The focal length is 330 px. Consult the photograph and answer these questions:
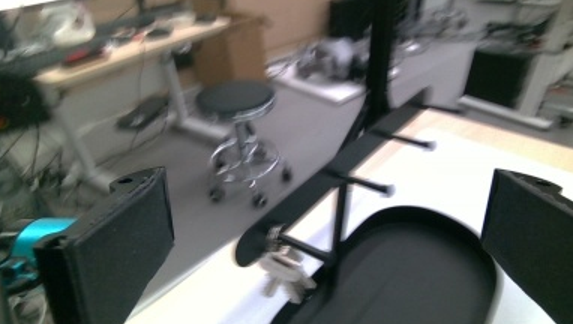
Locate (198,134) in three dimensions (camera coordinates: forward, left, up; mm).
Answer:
(1963, 524, 166)

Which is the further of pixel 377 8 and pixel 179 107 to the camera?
pixel 179 107

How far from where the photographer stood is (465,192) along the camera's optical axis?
1.528ft

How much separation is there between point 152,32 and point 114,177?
75.4 cm

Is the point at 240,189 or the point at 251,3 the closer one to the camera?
the point at 240,189

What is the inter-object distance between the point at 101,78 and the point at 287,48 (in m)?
1.790

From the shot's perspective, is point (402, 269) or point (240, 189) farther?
point (240, 189)

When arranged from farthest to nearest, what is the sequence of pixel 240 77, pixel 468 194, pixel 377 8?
pixel 240 77 → pixel 377 8 → pixel 468 194

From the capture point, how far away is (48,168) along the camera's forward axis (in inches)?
65.17

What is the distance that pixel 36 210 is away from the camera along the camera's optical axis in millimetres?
1327

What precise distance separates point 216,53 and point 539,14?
3401mm

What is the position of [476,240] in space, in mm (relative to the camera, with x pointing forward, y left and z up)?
(365, -217, -90)

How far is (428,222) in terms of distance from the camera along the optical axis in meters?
0.405

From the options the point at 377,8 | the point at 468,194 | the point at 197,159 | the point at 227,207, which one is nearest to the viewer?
the point at 468,194

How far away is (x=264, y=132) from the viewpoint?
6.651 feet

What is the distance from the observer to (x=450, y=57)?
110.46 inches

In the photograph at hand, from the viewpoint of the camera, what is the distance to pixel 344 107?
226.9 cm

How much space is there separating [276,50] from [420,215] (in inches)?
110.62

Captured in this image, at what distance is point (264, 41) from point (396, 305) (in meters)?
2.815

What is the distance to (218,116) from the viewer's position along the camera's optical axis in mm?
1183

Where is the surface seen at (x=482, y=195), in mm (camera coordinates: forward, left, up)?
(458, -281, -48)

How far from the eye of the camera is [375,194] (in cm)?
47.5

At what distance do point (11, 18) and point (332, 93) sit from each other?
1.773 metres
